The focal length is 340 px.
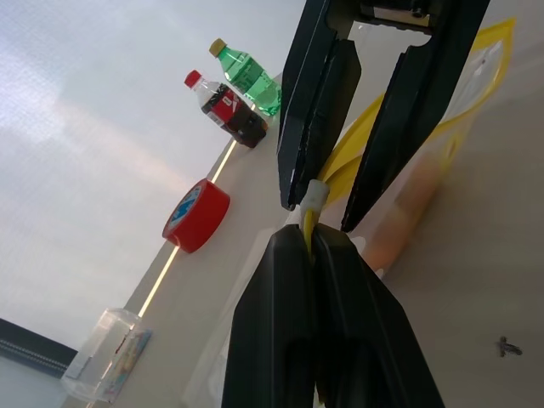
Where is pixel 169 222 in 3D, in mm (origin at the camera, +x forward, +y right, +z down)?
(535, -163, 28)

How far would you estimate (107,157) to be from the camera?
0.804 metres

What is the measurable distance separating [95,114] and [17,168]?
202 mm

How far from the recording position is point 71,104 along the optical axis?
30.06 inches

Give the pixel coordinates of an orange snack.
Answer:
(409,200)

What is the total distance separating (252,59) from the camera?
59.5cm

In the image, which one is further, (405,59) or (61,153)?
(61,153)

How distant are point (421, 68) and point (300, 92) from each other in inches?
1.35

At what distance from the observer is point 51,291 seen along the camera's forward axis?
28.93 inches

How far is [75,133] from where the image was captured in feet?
2.521

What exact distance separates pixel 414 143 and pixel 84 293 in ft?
2.786

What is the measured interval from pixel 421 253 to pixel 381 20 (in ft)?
0.365

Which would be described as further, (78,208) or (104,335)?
(78,208)

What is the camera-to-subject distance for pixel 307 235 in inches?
3.27

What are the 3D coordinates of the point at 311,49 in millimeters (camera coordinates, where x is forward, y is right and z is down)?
(103, 12, -48)

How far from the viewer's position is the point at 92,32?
779mm

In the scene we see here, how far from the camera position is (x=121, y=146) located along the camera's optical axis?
0.819 metres
